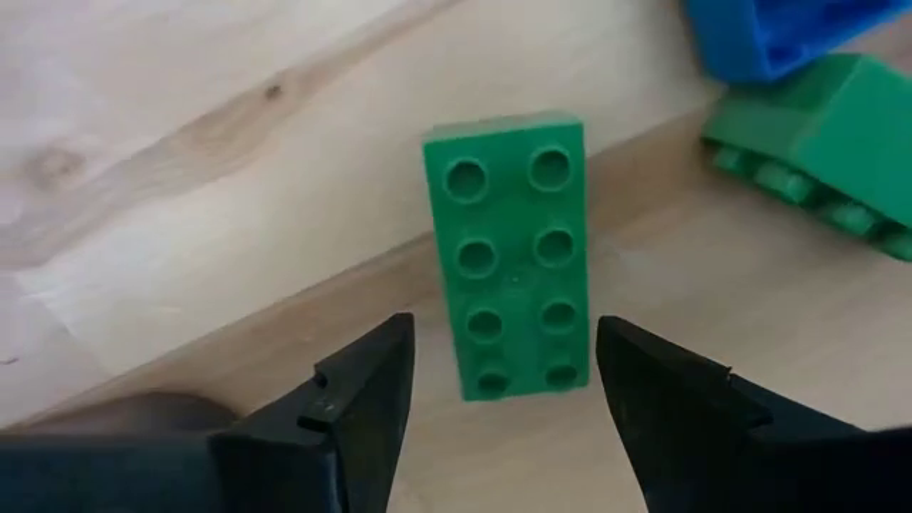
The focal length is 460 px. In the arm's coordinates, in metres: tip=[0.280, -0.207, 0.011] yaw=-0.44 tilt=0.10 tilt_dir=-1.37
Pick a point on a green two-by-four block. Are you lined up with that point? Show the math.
Green two-by-four block: pixel (508, 250)
Going straight down, the gripper lands at: (502, 341)
Gap right in the image ≈ 0.000 m
Gap up in the image ≈ 0.024 m
Image right, in the arm's axes = (cos(yaw), sin(yaw)) = (cos(-0.44), sin(-0.44)) = (0.905, -0.426)
Image up, in the arm's axes = (-sin(yaw), cos(yaw)) = (0.426, 0.905)
Move = gap right · image right + gap up · image up = 0.000 · (0.905, -0.426) + 0.024 · (0.426, 0.905) = (0.010, 0.022) m
Target = tip + move = (0.280, -0.207) + (0.010, 0.022) = (0.290, -0.185) m
Length of the move = √(0.010² + 0.022²) = 0.024 m
Lined up (within 0.02 m)? 0.024 ≥ 0.02, so no
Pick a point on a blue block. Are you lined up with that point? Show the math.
Blue block: pixel (777, 33)
Going straight down, the gripper lands at: (502, 341)
Gap right in the image ≈ 0.046 m
Gap up in the image ≈ 0.066 m
Image right, in the arm's axes = (cos(yaw), sin(yaw)) = (cos(-0.44), sin(-0.44)) = (0.905, -0.426)
Image up, in the arm's axes = (-sin(yaw), cos(yaw)) = (0.426, 0.905)
Move = gap right · image right + gap up · image up = 0.046 · (0.905, -0.426) + 0.066 · (0.426, 0.905) = (0.070, 0.040) m
Target = tip + move = (0.280, -0.207) + (0.070, 0.040) = (0.350, -0.167) m
Length of the move = √(0.070² + 0.040²) = 0.081 m
Lined up (within 0.02 m)? 0.081 ≥ 0.02, so no
